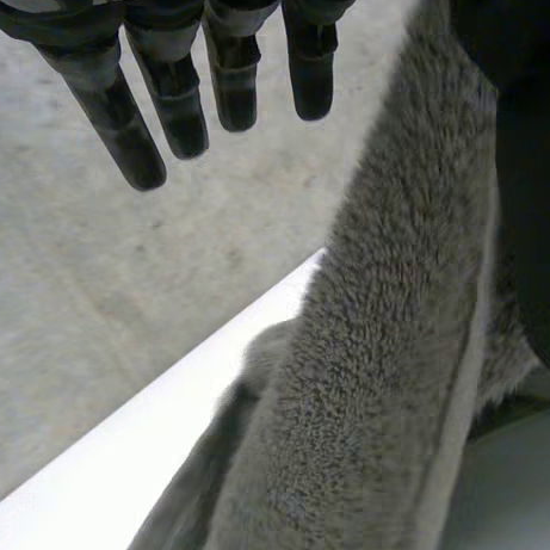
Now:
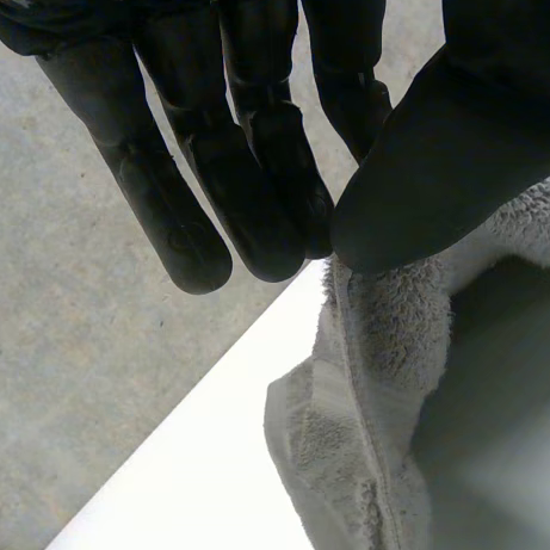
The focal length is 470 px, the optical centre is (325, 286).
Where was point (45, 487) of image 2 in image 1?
out of view
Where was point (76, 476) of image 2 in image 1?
out of view
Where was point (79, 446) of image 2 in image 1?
out of view
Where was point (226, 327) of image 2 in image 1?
[17, 457]
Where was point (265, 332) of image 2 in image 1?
[70, 471]
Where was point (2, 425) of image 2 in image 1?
out of view
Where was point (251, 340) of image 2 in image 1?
[47, 482]
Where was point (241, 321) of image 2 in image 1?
[44, 449]
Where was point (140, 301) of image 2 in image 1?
out of view
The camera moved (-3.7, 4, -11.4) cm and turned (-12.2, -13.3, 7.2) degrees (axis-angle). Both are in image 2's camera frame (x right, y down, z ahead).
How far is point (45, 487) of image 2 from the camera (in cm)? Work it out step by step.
Same point in image 1: out of view, so can't triangulate
Depth ~ 61.4 cm
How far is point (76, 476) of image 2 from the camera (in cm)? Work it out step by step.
Same point in image 1: out of view, so can't triangulate
Depth ~ 62.8 cm
